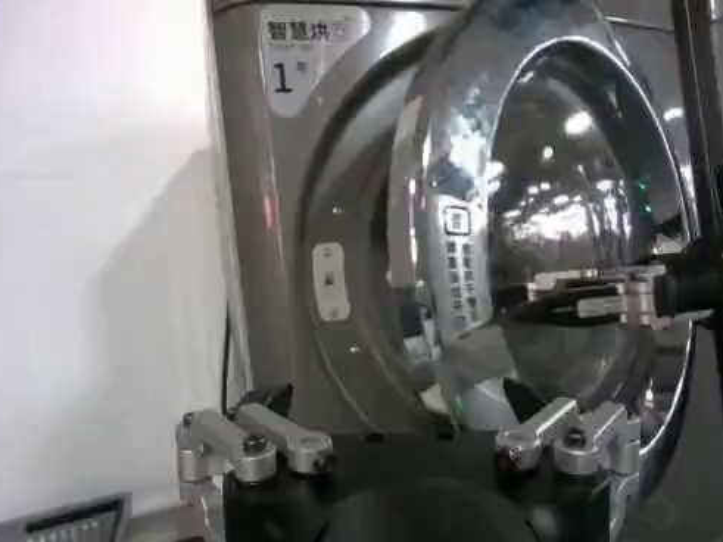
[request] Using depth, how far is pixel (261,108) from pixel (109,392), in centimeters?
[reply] 89.7
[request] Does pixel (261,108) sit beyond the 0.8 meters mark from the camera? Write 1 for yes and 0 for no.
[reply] 0
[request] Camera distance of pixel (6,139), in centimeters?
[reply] 115.2
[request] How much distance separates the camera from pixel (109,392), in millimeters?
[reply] 1135
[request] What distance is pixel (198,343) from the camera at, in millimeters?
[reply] 1203
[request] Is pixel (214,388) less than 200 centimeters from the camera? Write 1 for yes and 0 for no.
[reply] 1
